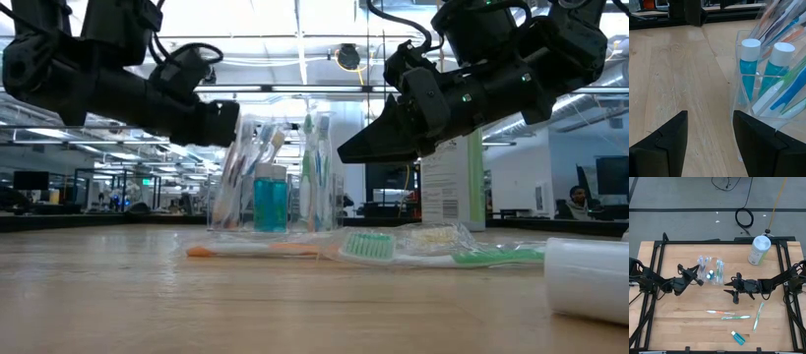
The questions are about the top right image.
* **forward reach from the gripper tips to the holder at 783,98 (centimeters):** 3.6
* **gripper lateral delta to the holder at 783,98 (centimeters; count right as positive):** 6.9
